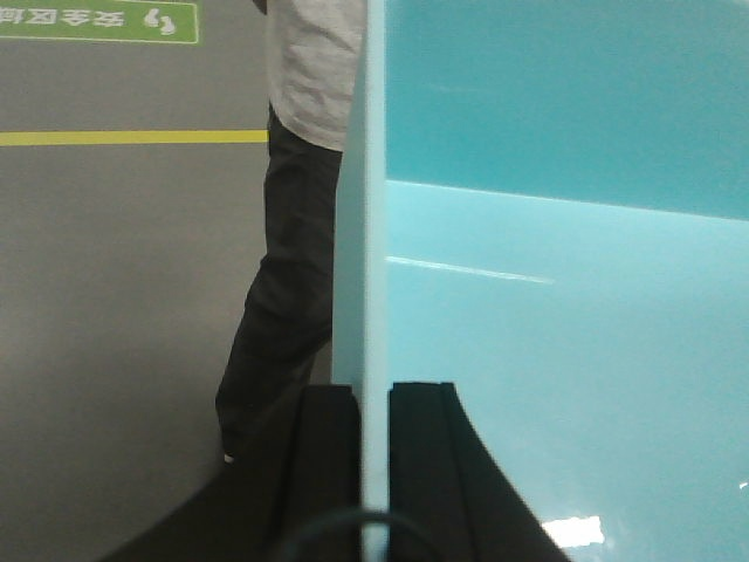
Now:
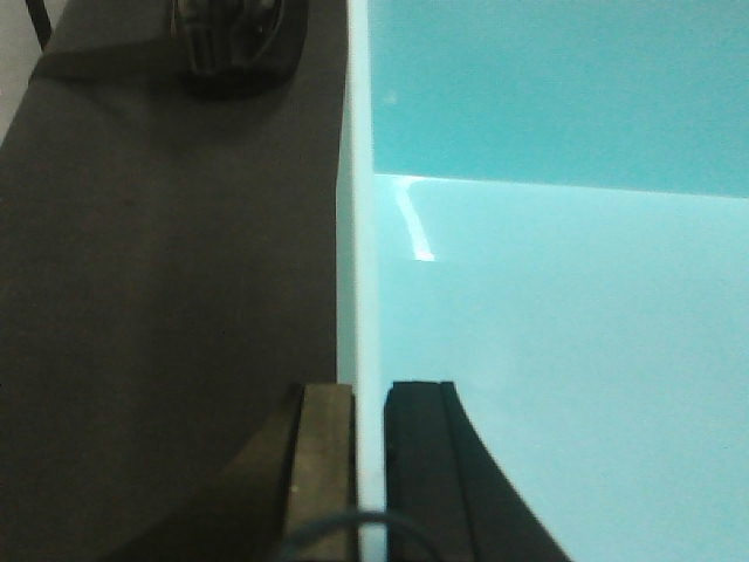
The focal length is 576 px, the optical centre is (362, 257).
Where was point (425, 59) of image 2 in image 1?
[426, 129]
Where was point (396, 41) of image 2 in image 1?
[401, 114]
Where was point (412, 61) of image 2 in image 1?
[414, 131]
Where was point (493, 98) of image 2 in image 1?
[484, 163]
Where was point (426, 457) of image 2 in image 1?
on the gripper
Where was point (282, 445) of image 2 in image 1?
on the gripper
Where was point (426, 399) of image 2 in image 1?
on the gripper
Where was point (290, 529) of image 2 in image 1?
on the gripper
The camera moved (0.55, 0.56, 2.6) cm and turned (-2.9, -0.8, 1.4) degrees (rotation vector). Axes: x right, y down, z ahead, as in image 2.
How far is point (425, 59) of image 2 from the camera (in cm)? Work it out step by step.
Match in image 1: (426, 129)
Lens distortion: small
Without the rotation = (426, 129) rotated by (2.9, 0.8, -1.4) degrees = (431, 96)
Shift in y = 96 - 59 = 37 px
Pixels from centre = 96 - 257 = -161 px
Depth = (focal length · move down - pixels from centre · move ahead) / shift = (576 · 0.56 - (-161) · 2.6) / 37 = (322.56 - (-418.6)) / 37 = 741.16 / 37 = 20.0 cm
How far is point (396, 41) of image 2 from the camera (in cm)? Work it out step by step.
Match in image 1: (401, 114)
Lens distortion: small
Without the rotation = (401, 114) rotated by (2.9, 0.8, -1.4) degrees = (406, 81)
Shift in y = 81 - 41 = 40 px
Pixels from centre = 81 - 257 = -176 px
Depth = (focal length · move down - pixels from centre · move ahead) / shift = (576 · 0.56 - (-176) · 2.6) / 40 = (322.56 - (-457.6)) / 40 = 780.16 / 40 = 19.5 cm
